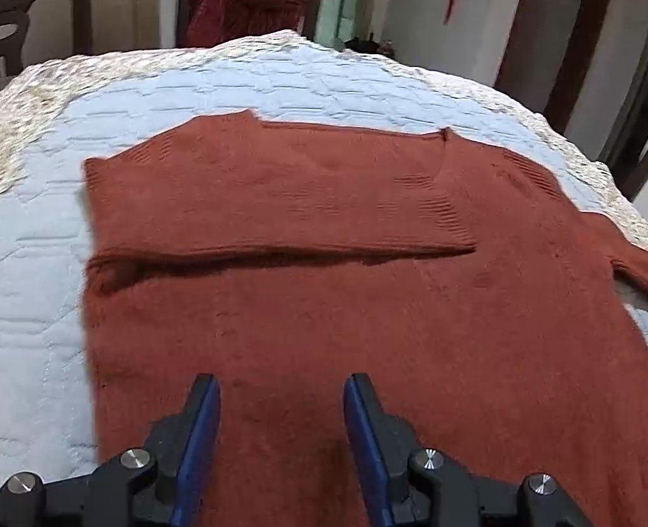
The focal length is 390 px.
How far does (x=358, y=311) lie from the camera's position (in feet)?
0.584

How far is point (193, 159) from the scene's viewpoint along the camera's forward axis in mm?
249

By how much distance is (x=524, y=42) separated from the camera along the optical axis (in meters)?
2.299

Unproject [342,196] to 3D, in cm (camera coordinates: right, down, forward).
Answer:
(1.2, -4.2, 24.7)

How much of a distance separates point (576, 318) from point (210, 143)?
0.885 ft

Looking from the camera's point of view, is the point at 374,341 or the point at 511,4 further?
the point at 511,4

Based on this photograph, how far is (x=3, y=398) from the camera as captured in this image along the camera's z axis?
4.65 inches

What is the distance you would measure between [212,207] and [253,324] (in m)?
0.084

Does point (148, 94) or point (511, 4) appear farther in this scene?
point (511, 4)

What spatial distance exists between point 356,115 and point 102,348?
1.026 feet

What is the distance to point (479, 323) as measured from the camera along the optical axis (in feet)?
0.610

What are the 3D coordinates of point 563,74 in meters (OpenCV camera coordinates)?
(1.868, -1.438, 2.354)

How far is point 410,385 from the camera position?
15.2cm

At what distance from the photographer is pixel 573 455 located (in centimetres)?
13.8

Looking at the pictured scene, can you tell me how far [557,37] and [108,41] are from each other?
2.954m

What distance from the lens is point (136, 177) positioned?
22.3 centimetres

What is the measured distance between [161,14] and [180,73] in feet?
2.226

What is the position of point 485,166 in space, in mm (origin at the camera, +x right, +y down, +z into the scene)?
(140, -84, 314)

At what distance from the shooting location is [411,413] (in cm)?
14.1

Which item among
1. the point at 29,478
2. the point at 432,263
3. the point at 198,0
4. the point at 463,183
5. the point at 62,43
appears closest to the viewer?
the point at 29,478

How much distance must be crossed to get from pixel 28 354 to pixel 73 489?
0.109 m

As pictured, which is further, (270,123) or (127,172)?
(270,123)

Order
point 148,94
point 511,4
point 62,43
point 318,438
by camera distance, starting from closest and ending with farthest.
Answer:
point 318,438 < point 148,94 < point 62,43 < point 511,4
